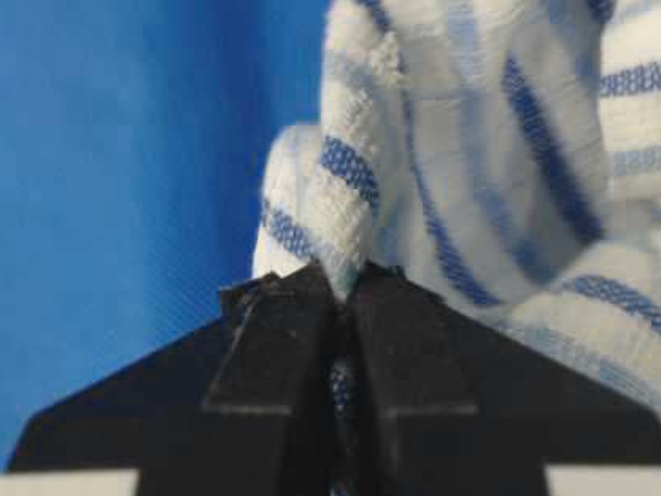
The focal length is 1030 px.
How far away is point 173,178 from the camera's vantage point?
214 millimetres

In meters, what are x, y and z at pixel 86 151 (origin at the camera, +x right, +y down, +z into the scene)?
(-0.051, -0.020, 0.216)

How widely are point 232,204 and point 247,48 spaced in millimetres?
32

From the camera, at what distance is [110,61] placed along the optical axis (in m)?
0.215

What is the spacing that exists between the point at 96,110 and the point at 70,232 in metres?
0.026

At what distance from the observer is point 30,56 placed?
8.54 inches

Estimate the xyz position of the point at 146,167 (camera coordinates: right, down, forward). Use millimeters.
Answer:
(-38, -17, 214)

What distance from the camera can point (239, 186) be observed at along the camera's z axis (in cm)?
21.2

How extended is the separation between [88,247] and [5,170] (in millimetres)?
24

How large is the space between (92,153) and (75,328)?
0.120ft

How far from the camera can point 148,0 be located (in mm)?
214

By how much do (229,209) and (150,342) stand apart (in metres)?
0.032

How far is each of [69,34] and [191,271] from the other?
56 mm

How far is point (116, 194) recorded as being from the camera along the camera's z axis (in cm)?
21.5

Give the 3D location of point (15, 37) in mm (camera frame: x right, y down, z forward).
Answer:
(-66, -44, 217)

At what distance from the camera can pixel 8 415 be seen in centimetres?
21.9

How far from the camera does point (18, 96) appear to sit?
0.217 m

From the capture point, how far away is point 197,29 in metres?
0.213
